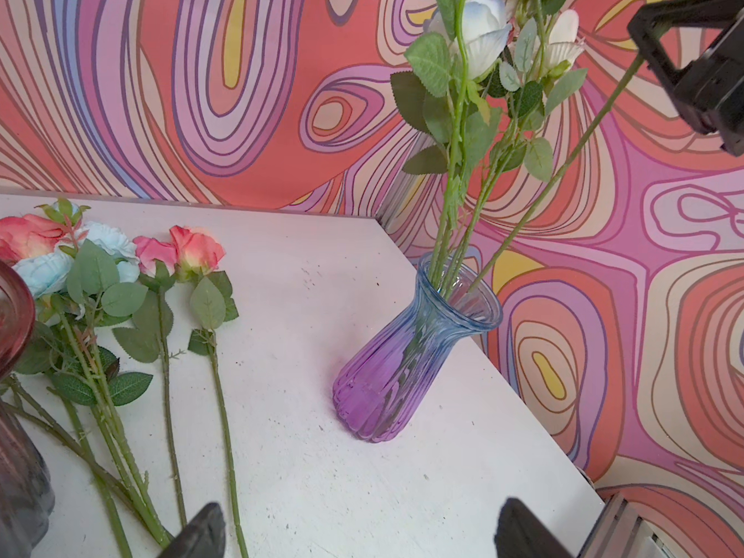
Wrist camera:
If the green stem seen at 212,352 and the purple vase seen at 382,382 traded places in a tray, with the purple vase seen at 382,382 moving to where the green stem seen at 212,352 is, which way in the image would the purple vase seen at 382,382 move, right or left? left
Sweeping across the image from its right edge, which of the purple vase seen at 382,382 or the green stem seen at 212,352 would the gripper draw level with first? the purple vase
